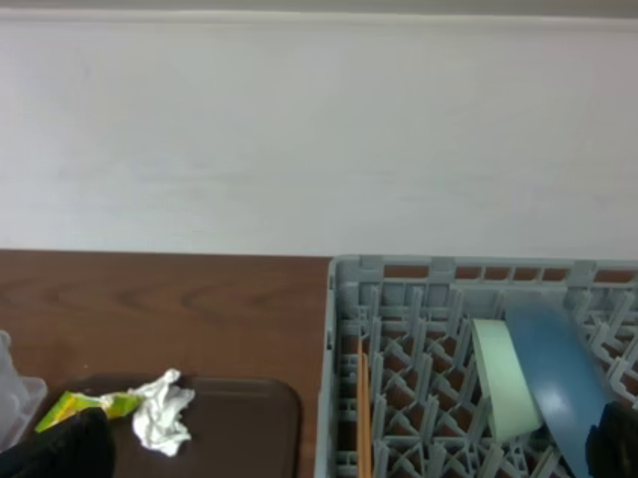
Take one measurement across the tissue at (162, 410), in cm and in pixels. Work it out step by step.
Real size ≈ 8.5 cm
Endpoints: (159, 378), (168, 456)
Size in the image = √((168 - 159)² + (456 - 378)²) = 79 px
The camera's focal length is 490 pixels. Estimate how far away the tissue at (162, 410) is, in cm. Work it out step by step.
Depth = focal length · real size / size in the image = 490 · 8.5 / 79 = 52.7 cm
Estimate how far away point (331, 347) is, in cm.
54.4
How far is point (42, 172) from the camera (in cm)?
70.9
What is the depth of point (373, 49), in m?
0.594
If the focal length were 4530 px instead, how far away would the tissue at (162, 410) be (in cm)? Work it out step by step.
Depth = focal length · real size / size in the image = 4530 · 8.5 / 79 = 487.4 cm
